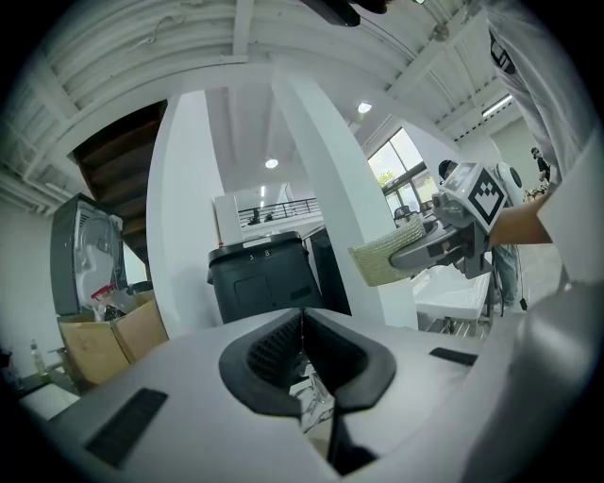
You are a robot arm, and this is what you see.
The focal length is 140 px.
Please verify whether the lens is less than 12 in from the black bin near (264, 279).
No
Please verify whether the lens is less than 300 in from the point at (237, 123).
Yes
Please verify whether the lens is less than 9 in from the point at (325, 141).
No
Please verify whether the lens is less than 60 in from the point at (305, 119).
Yes
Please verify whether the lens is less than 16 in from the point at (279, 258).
No
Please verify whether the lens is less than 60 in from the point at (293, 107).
Yes
